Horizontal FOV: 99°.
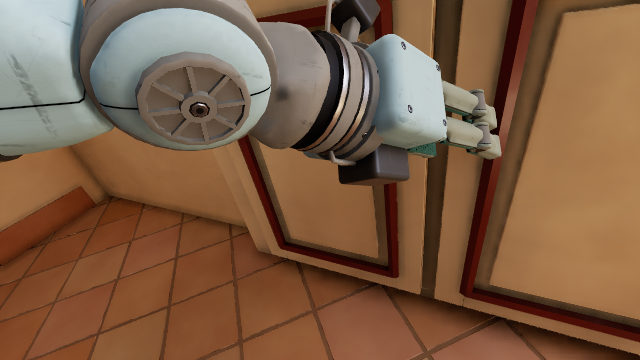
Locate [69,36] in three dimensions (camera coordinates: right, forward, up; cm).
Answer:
(-7.0, 7.7, 4.0)

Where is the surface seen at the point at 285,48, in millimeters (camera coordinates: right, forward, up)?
(-15, 120, 58)

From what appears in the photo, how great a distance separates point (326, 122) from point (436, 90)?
71 millimetres

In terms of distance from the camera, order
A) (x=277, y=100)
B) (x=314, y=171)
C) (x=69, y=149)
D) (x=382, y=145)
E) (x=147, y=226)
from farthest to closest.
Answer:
(x=69, y=149), (x=147, y=226), (x=314, y=171), (x=382, y=145), (x=277, y=100)

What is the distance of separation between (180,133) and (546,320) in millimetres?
606

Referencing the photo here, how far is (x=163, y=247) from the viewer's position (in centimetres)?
86.6

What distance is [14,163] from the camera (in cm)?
94.3

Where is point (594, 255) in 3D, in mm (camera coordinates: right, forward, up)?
(357, 356, -98)

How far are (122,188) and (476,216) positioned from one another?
125.0cm

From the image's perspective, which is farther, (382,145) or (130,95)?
(382,145)

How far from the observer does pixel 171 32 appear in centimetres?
7.6

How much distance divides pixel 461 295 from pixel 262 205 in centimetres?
42.5

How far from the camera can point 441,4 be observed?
28.7 centimetres

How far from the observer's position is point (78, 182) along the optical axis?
3.640ft

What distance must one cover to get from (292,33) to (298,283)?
630 millimetres

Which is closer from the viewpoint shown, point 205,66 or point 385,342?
point 205,66

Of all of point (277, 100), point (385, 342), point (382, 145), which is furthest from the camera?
point (385, 342)

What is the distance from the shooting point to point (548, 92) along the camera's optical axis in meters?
0.277

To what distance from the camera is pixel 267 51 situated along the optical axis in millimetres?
96

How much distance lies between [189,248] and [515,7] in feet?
2.970

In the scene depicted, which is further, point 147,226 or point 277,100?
point 147,226

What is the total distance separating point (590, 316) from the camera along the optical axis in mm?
416

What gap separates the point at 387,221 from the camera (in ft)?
1.514
